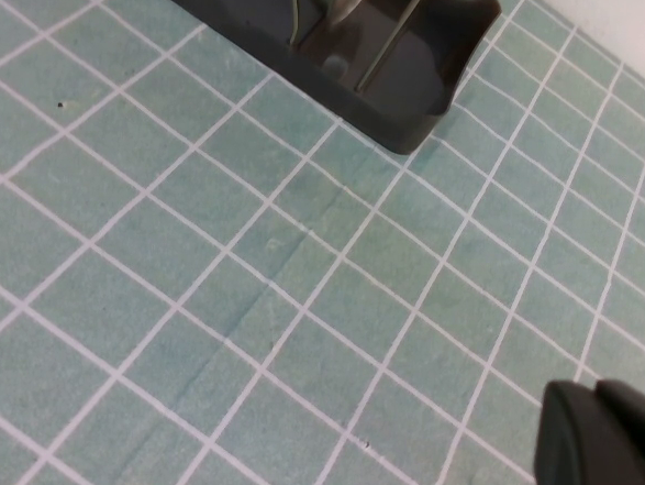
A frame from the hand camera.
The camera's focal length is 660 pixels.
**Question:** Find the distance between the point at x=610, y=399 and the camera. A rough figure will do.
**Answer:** About 11 centimeters

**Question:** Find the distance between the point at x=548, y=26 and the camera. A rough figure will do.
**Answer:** About 53 centimeters

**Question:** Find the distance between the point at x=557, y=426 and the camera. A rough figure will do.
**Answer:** About 11 centimeters

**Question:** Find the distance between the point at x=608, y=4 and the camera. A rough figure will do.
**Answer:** About 53 centimeters

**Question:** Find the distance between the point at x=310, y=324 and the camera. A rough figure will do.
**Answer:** About 32 centimeters

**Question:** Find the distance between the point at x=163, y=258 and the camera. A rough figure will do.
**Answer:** About 31 centimeters

